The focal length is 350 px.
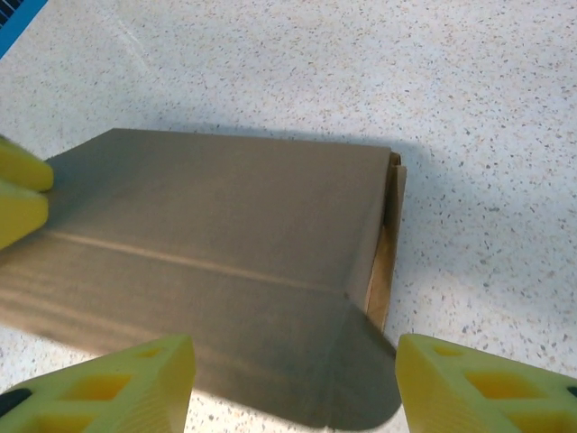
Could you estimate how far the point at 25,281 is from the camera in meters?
0.16

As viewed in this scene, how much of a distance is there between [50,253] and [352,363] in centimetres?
15.1

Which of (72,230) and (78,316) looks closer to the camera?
(78,316)

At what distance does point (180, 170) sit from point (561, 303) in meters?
0.28

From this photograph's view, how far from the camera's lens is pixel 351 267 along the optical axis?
149 millimetres

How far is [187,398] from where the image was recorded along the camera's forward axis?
0.09m

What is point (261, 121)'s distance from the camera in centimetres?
36.6

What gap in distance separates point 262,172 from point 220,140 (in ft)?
0.26

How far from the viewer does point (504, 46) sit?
1.079ft

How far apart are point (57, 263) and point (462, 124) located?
1.039 feet

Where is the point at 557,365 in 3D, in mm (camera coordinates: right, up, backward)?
(174, -95, -227)

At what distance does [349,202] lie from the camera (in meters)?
0.20

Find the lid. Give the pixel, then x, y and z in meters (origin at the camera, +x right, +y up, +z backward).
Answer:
(225, 216), at (-0.034, 0.002, -0.188)

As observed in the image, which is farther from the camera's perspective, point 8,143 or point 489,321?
point 489,321

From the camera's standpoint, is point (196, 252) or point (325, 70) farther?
point (325, 70)

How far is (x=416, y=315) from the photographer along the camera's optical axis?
0.26 m

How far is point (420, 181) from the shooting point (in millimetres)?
298

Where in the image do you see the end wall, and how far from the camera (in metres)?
[386, 262], 0.257 metres

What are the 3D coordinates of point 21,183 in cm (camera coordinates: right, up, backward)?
(-17.1, 2.3, -22.2)
